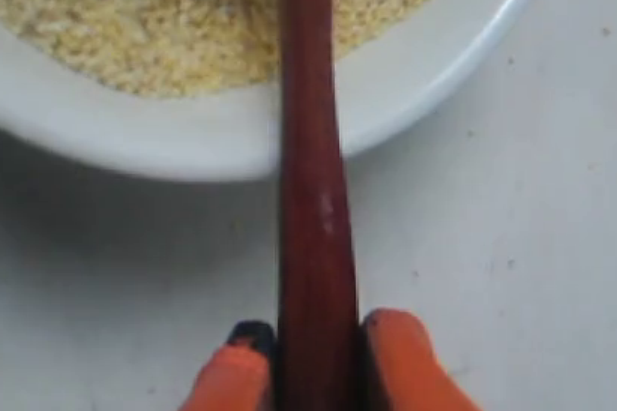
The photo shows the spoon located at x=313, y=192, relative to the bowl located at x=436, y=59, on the left.
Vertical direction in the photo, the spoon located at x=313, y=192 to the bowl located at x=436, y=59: up.
